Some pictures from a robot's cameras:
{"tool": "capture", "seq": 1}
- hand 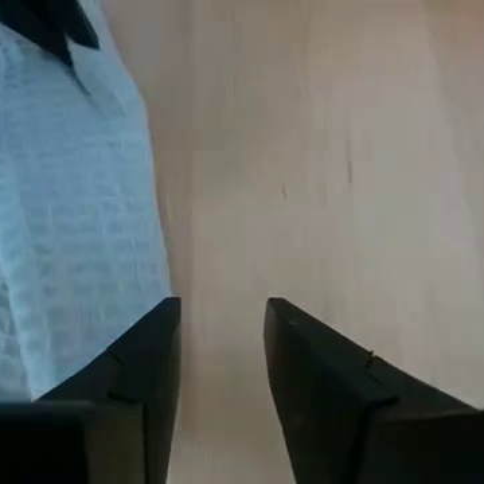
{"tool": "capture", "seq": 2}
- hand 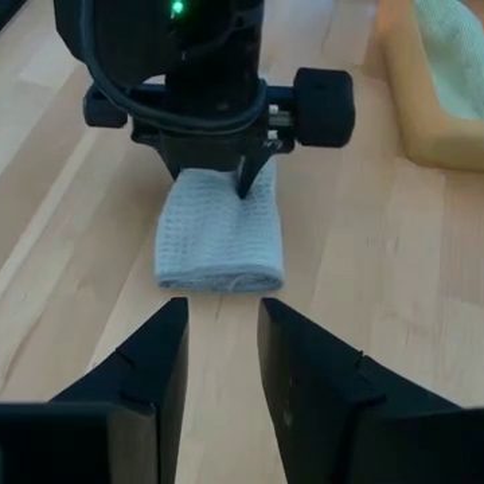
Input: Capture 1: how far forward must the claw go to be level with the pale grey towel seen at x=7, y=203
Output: 5.6 cm
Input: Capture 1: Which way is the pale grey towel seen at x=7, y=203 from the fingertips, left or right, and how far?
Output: Left: 7.4 cm
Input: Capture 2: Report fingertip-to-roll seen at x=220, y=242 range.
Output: 22.9 cm
